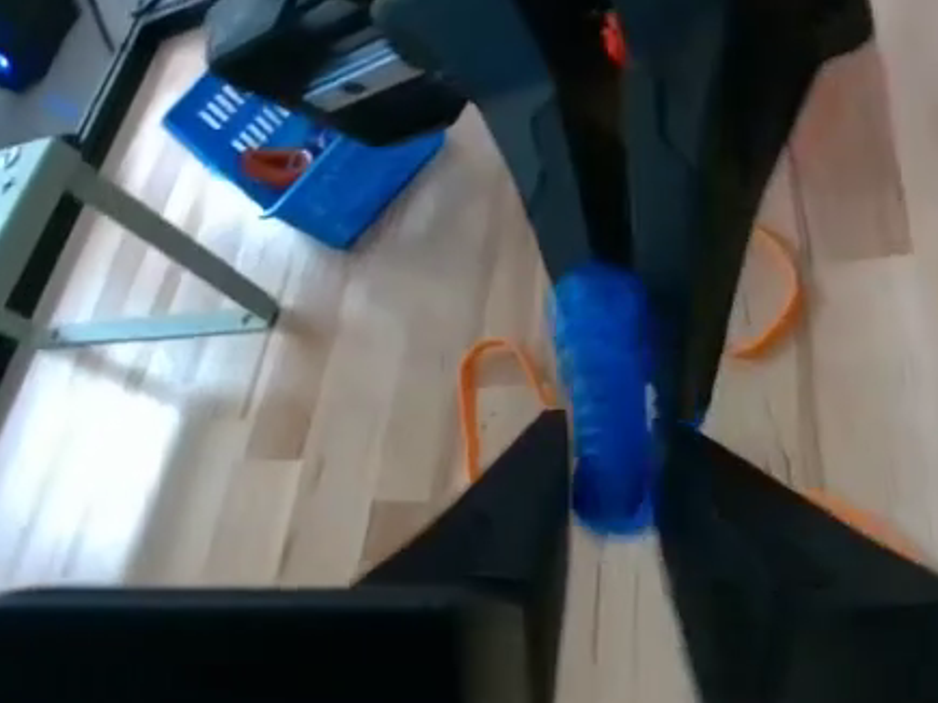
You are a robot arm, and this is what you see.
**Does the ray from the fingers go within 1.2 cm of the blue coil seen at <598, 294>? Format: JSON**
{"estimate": false}

